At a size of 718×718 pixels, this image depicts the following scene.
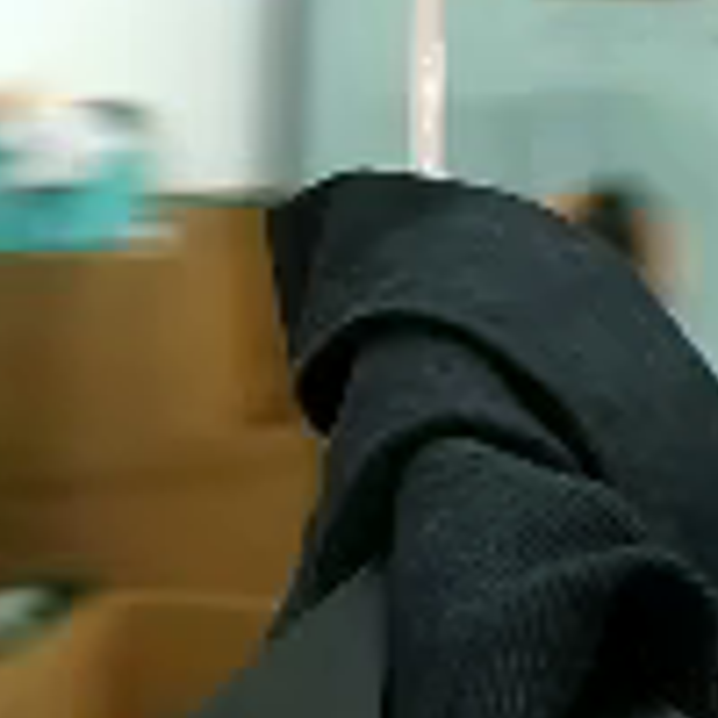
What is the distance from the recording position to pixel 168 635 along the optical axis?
4.880ft

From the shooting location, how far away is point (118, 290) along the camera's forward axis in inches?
60.26

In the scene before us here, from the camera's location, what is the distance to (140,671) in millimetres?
1488

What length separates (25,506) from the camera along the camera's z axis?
1550 millimetres

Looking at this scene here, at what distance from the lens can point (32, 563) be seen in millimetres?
1558

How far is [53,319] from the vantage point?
152.8 centimetres

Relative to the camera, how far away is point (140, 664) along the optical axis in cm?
148.8

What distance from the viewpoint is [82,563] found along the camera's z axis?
1560 mm

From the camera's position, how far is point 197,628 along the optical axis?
1487 millimetres
